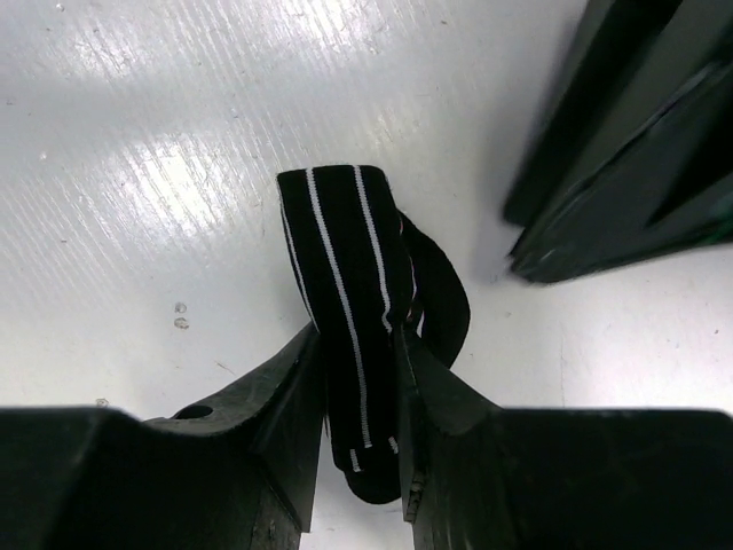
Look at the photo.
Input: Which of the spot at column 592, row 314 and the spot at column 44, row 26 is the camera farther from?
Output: the spot at column 592, row 314
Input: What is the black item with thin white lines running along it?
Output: It is a folded piece of fabric that resembles a sock.
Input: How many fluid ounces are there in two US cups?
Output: 16 fluid ounces
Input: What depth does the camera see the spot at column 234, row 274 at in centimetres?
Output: 14.8 centimeters
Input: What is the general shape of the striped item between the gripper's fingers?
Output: Long and narrow, roughly a strip
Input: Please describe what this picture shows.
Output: A black gripper is holding a folded black fabric item with white stripes, possibly a sock, above a pale, shiny surface, with a blurry dark object at the upper right.
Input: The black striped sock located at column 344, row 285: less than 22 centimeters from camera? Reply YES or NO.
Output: YES
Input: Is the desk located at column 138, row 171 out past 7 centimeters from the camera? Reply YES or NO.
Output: YES
